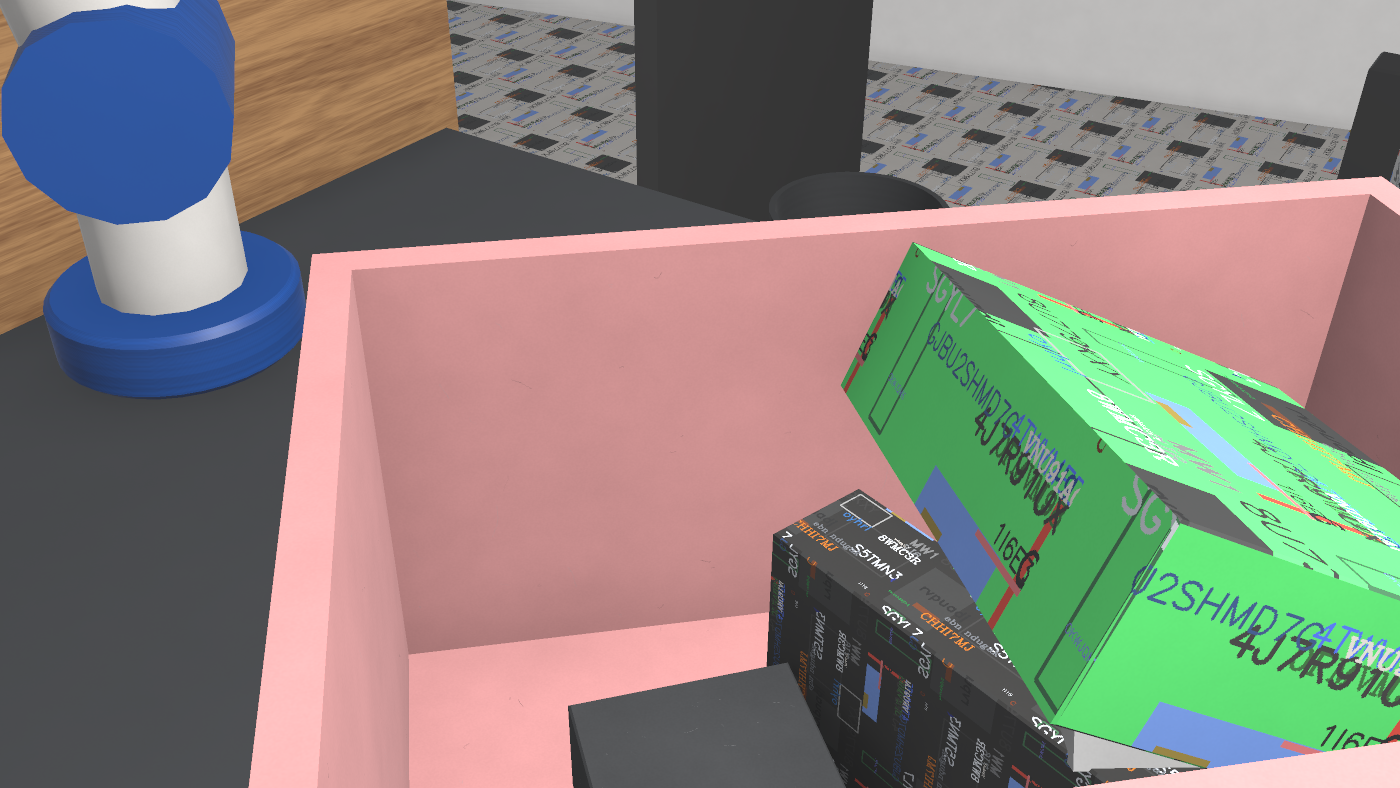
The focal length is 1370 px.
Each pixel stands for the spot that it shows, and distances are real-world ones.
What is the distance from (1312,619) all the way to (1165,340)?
0.214 m

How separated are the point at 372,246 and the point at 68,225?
16.4cm

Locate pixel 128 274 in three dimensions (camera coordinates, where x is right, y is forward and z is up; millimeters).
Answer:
(-277, 663, 58)

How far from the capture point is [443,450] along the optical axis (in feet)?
1.564

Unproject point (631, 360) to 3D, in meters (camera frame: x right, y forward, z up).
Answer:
(-0.024, 0.470, 0.012)

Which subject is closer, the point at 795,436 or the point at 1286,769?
the point at 1286,769

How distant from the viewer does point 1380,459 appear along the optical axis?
495 mm

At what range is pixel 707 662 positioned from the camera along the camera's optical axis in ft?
1.717

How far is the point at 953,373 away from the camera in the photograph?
405 mm

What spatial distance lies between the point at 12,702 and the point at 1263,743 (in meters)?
0.430

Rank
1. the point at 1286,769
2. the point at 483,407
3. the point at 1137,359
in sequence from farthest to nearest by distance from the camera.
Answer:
the point at 483,407
the point at 1137,359
the point at 1286,769

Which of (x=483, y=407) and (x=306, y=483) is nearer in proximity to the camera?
(x=306, y=483)

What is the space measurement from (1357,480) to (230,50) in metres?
0.539

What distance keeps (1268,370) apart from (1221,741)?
0.801 feet

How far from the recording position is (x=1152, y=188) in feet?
9.936

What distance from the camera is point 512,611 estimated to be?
1.715 ft

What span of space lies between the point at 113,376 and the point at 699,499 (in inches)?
12.90

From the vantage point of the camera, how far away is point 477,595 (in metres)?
0.515

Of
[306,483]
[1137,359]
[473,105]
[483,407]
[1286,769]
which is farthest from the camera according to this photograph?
[473,105]

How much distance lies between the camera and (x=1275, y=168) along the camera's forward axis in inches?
123.00

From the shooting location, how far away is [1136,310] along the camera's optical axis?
497 mm

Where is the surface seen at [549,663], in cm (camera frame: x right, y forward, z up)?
(-5.7, 52.2, -10.3)
